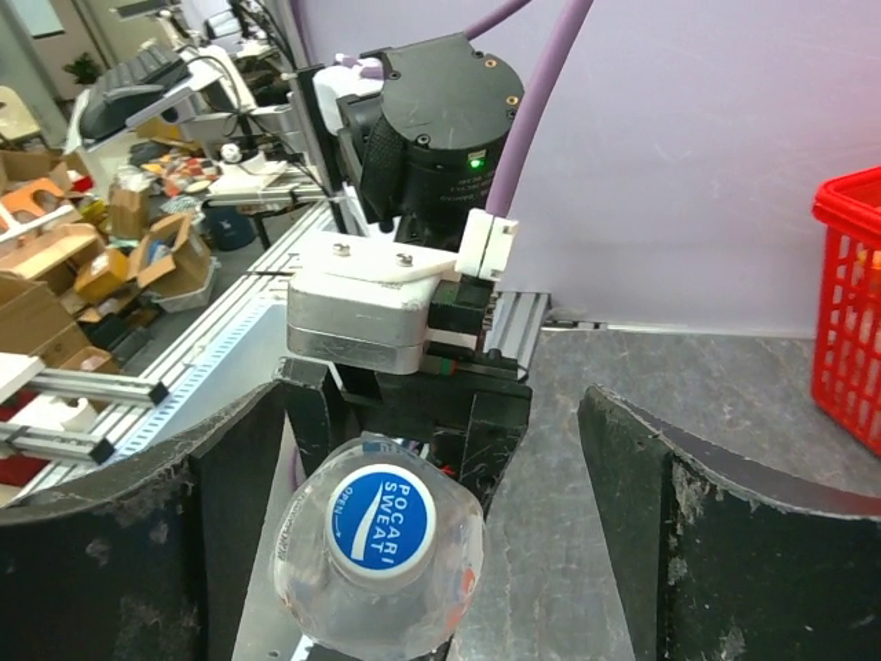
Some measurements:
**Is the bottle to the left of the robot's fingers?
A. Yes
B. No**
A

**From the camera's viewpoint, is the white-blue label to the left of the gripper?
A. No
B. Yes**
B

